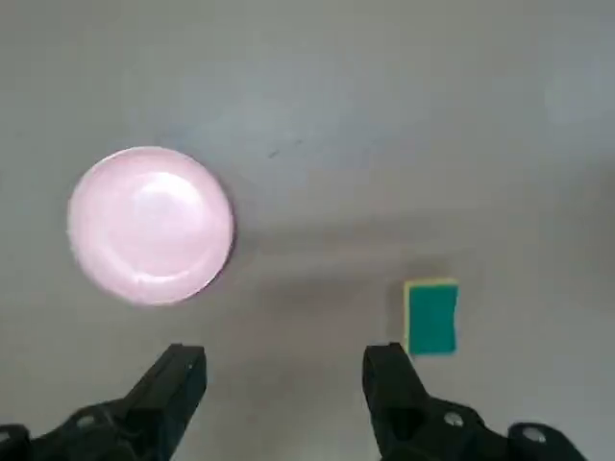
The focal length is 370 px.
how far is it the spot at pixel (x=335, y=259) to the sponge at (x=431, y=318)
My estimate is 15.0 centimeters.
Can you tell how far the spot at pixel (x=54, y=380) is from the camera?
Approximately 51.0 centimeters.
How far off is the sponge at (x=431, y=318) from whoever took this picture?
About 49.6 centimeters.
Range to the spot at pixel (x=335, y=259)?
I'd estimate 50.7 centimeters.
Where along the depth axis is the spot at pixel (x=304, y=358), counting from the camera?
The spot at pixel (x=304, y=358) sits about 52.5 centimeters away.
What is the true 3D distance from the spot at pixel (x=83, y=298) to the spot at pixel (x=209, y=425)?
That's roughly 25.1 centimeters.
